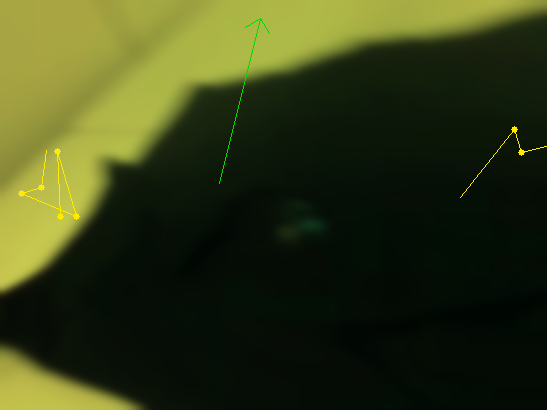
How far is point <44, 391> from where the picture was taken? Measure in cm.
40.2
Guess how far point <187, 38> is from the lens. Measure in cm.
80.8
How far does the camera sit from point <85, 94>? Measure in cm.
84.2
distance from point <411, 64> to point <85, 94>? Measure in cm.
57.2
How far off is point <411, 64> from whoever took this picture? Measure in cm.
47.2
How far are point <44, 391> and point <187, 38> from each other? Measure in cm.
57.4
